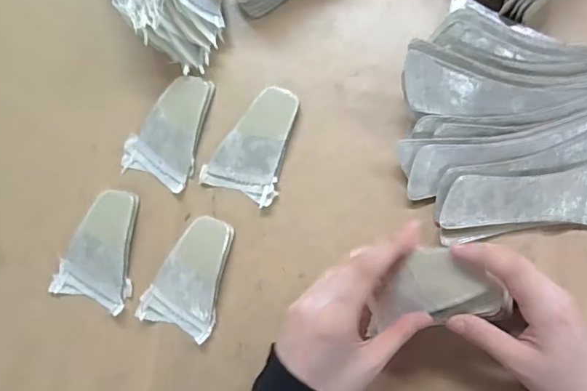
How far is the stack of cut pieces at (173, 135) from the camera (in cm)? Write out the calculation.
Edges: (201, 77), (154, 177)
Physical span ≈ 9.5 cm
Span in the image = √((201 − 154)² + (177 − 77)²) = 110 px
Focal length ≈ 510 px
Distance from the camera = focal length × physical span / span in the image = 510 × 9.5 / 110 = 44.0 cm
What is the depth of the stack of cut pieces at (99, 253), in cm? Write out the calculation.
Edges: (126, 191), (87, 298)
Physical span ≈ 9.7 cm
Span in the image = √((126 − 87)² + (298 − 191)²) = 114 px
Distance from the camera = focal length × physical span / span in the image = 510 × 9.7 / 114 = 43.4 cm
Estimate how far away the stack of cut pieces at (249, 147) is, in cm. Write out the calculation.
Edges: (277, 87), (235, 191)
Physical span ≈ 9.5 cm
Span in the image = √((277 − 235)² + (191 − 87)²) = 112 px
Distance from the camera = focal length × physical span / span in the image = 510 × 9.5 / 112 = 43.3 cm
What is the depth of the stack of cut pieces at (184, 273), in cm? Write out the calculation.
Edges: (215, 217), (171, 324)
Physical span ≈ 9.5 cm
Span in the image = √((215 − 171)² + (324 − 217)²) = 116 px
Distance from the camera = focal length × physical span / span in the image = 510 × 9.5 / 116 = 41.8 cm
